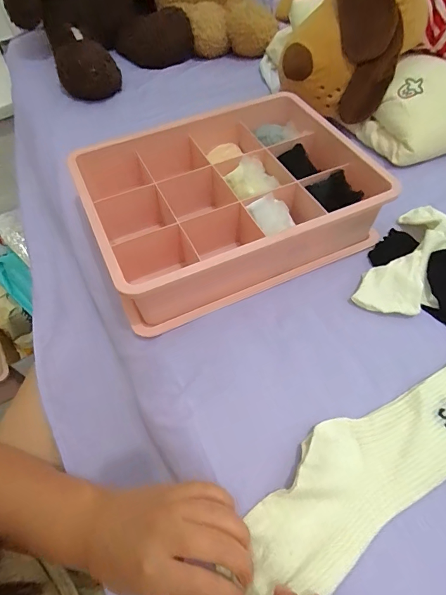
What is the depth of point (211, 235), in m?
0.387
